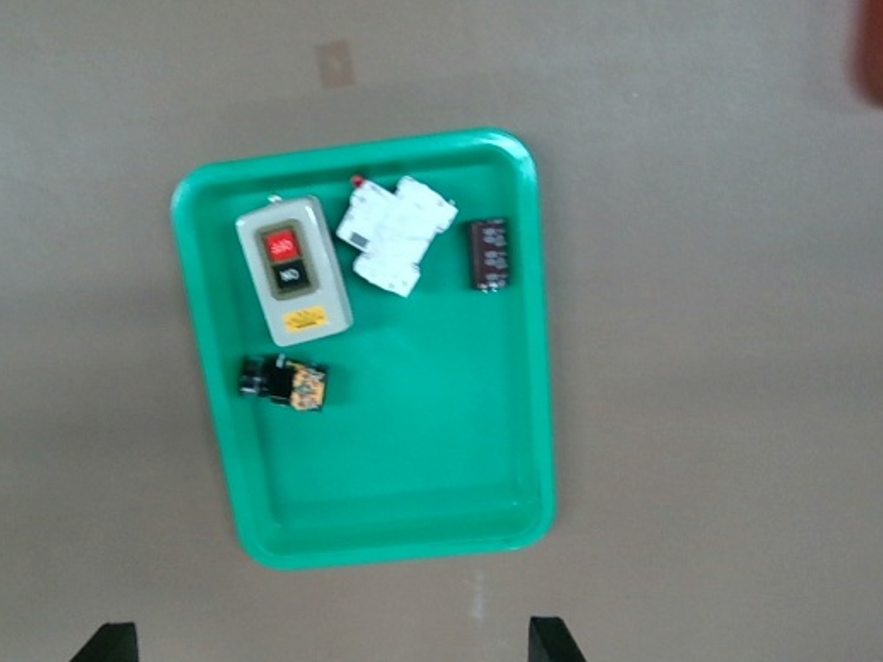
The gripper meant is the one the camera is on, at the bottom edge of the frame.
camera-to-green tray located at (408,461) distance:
55.9 cm
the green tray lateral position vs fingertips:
3.5 cm right
